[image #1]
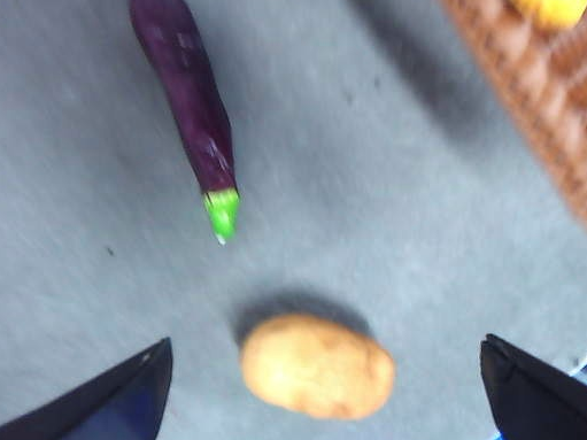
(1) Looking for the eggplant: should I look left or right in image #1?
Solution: left
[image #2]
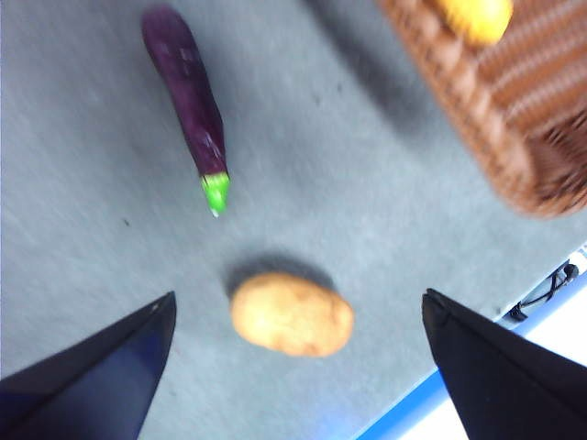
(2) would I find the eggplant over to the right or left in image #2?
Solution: left
